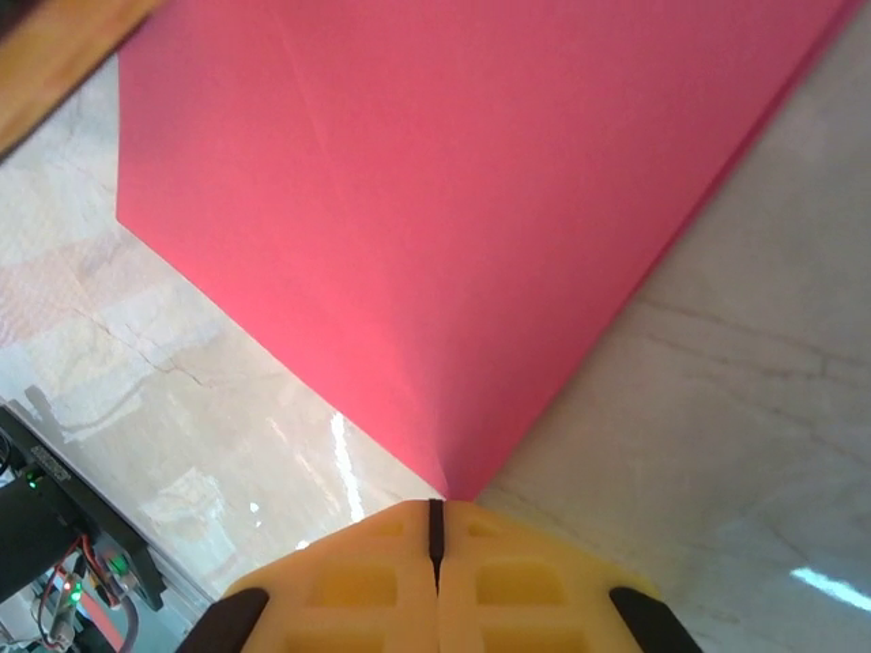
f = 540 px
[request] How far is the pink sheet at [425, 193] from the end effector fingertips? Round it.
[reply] Approx. 6 cm.
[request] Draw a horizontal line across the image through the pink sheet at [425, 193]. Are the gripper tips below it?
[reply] Yes.
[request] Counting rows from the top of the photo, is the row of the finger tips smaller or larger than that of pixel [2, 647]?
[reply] Smaller.
